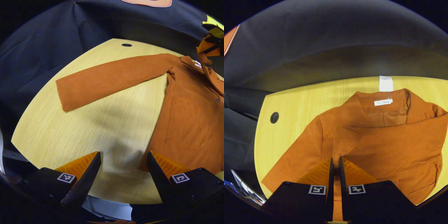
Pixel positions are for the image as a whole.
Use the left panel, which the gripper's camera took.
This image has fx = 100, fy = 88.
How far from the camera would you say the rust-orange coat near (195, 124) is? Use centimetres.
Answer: approx. 17.6 cm
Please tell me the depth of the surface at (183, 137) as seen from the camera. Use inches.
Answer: approx. 6.4 in
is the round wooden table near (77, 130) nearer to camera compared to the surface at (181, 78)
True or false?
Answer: true
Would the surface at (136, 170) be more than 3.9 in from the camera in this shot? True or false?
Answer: true
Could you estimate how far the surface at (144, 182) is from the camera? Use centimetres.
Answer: approx. 12.7 cm
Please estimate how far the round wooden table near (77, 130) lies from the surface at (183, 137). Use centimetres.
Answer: approx. 21.9 cm
